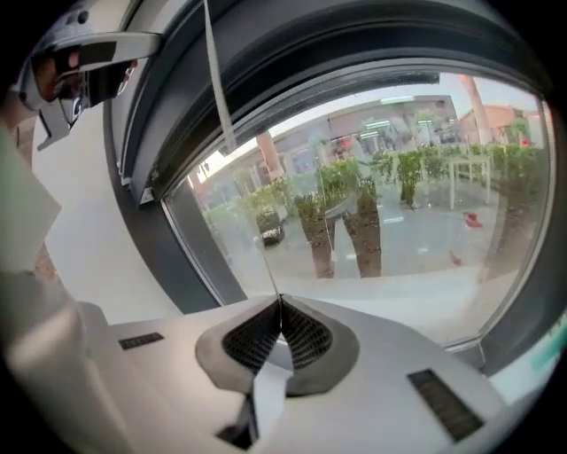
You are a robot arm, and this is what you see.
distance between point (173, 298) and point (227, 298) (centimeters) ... 19
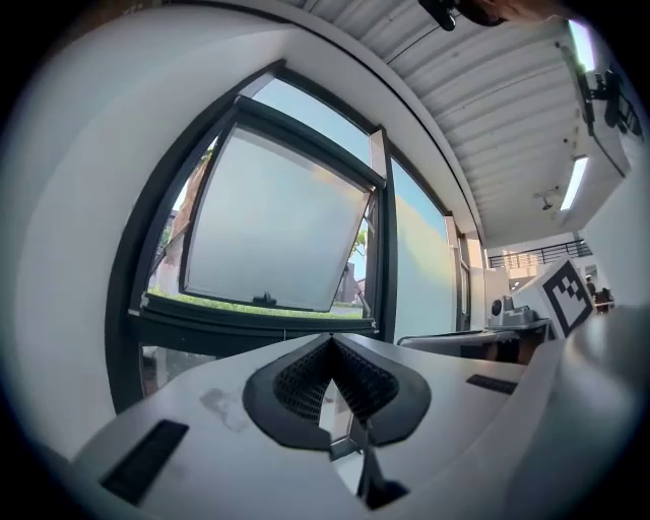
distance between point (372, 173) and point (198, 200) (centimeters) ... 84
